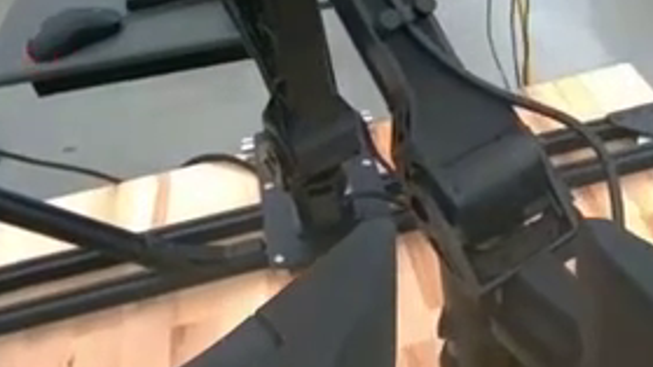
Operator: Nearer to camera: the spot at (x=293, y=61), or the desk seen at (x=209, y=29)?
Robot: spot at (x=293, y=61)
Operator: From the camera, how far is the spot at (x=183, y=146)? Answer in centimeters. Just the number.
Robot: 229.7
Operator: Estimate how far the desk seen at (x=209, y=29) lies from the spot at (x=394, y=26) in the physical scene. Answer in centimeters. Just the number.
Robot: 63.9
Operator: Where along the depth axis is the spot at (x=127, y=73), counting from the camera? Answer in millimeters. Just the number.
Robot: 1005
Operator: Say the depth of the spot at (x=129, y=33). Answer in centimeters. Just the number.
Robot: 103.1
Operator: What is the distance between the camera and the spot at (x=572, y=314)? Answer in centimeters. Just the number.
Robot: 38.4
